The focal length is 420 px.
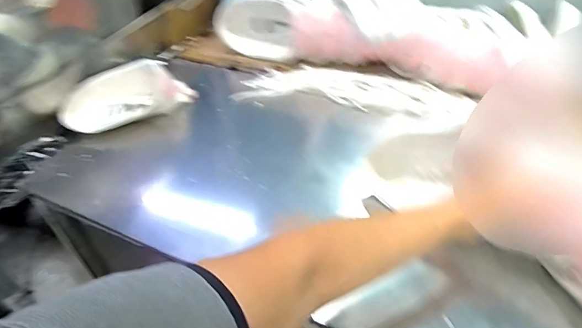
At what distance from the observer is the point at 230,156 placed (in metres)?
1.102

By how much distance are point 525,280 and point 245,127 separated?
0.694m

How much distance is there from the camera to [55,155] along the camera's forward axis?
83.1 cm

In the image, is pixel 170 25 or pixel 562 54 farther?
pixel 170 25

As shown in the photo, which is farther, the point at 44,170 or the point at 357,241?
the point at 44,170

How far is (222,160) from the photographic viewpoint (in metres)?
1.106

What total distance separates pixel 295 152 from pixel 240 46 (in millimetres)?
312

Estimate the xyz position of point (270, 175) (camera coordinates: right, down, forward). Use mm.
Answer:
(-56, 32, 1159)

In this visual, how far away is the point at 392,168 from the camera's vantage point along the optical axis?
0.658 metres

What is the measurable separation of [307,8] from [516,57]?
42.8 centimetres

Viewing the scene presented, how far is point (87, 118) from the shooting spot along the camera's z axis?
86.6 centimetres

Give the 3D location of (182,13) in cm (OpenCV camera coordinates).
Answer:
(-27.0, -37.3, 104.1)

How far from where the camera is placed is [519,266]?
0.547m

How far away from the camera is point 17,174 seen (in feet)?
2.593

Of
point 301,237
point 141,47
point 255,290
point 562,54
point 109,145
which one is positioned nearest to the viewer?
point 255,290

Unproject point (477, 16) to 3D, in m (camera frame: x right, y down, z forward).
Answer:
(0.342, -0.270, 0.785)

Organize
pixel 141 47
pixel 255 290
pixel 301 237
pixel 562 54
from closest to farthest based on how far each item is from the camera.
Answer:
pixel 255 290
pixel 301 237
pixel 562 54
pixel 141 47

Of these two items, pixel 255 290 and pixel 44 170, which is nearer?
pixel 255 290

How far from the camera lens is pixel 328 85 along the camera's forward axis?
875 millimetres

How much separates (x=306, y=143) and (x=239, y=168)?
0.670 feet

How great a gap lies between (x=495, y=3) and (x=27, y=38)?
0.942 m

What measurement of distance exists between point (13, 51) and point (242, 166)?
564mm

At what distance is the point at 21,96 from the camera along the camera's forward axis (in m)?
0.793
